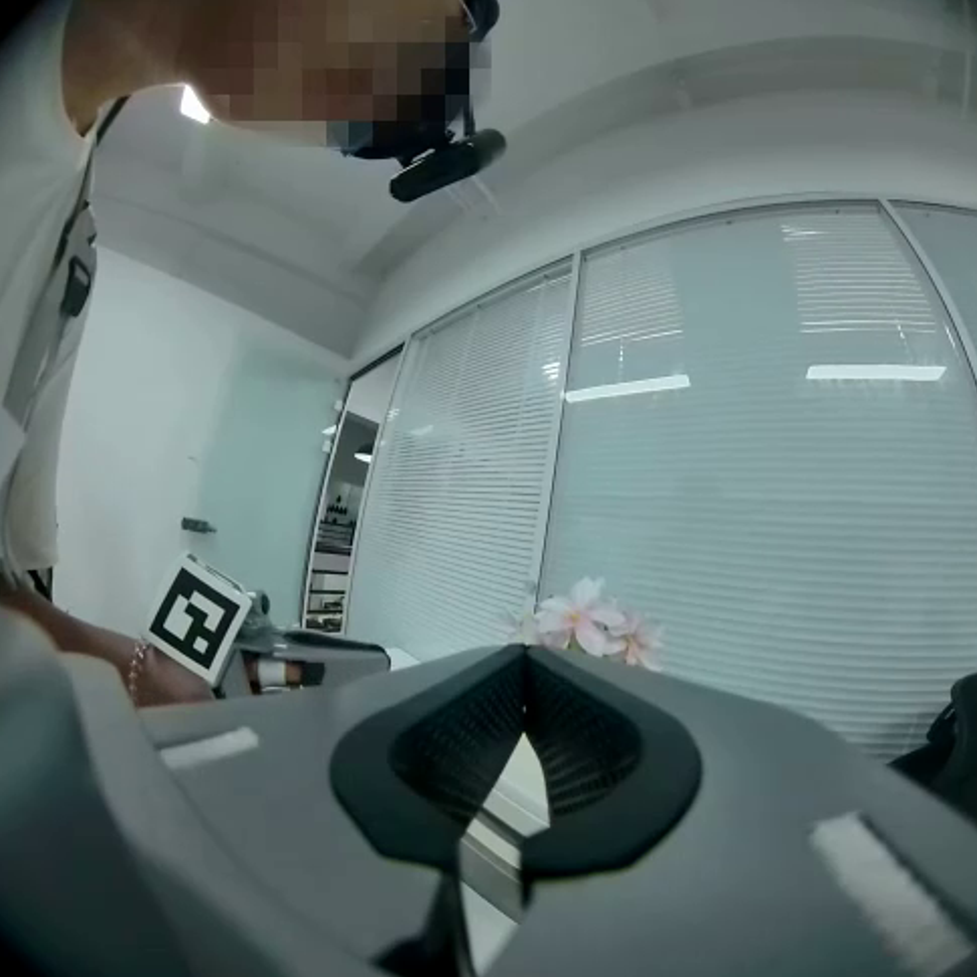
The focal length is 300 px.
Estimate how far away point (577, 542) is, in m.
0.75
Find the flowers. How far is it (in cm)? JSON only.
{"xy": [589, 619], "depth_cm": 24.7}
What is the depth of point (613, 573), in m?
0.68
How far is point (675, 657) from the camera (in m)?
0.56
